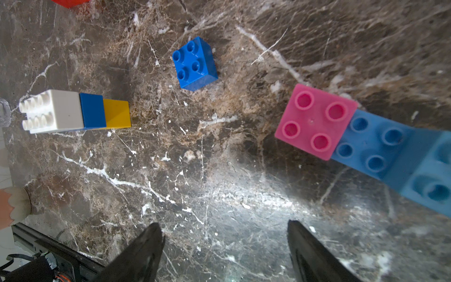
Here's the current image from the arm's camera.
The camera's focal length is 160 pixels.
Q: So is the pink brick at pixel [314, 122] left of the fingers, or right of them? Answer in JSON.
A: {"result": "right"}
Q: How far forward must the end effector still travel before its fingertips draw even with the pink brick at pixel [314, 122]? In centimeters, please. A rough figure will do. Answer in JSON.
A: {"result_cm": 2}
